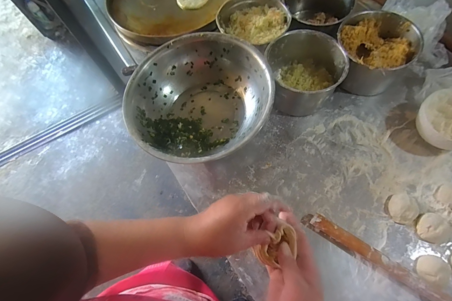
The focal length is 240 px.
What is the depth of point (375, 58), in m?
0.632
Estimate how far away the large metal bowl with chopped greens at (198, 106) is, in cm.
66.2
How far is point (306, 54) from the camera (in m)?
0.617
